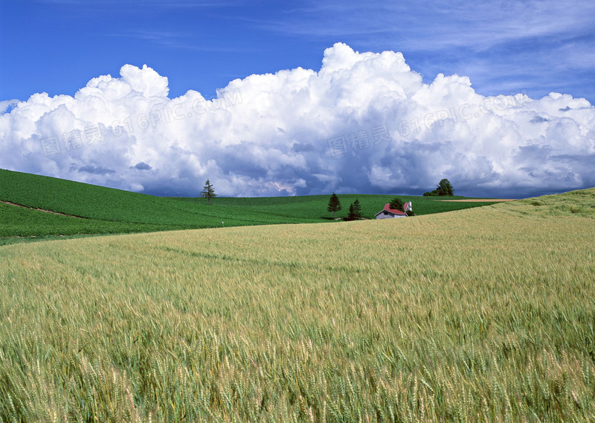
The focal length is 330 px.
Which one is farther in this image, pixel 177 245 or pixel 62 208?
pixel 62 208

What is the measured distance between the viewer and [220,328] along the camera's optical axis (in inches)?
101

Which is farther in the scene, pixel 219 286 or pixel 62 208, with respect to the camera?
pixel 62 208

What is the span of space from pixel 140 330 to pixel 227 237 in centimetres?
1354

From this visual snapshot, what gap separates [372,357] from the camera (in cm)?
209

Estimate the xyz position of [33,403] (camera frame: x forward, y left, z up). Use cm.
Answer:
(170, 137, -99)

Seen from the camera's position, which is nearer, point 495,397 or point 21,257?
point 495,397

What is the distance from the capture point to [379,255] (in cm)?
816

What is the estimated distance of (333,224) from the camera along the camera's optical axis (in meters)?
28.3

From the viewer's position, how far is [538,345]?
7.57 feet

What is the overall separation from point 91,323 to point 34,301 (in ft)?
5.81

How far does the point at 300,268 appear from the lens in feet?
22.1

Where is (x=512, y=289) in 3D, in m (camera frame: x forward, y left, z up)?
(3.96, -2.60, -0.94)

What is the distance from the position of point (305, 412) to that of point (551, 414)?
1108 mm

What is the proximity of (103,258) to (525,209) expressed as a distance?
32.4 metres

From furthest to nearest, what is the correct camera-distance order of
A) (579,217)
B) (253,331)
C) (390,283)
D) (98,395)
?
(579,217) → (390,283) → (253,331) → (98,395)

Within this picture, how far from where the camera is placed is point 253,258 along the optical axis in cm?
847

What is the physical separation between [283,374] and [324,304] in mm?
1577

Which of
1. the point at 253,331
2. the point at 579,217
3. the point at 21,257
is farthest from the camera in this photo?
the point at 579,217

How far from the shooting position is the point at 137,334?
2.79 metres

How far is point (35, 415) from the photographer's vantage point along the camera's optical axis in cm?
160

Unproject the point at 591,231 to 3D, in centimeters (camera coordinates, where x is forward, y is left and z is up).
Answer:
(1475, -1327, -89)

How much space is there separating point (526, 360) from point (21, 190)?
73.1 m
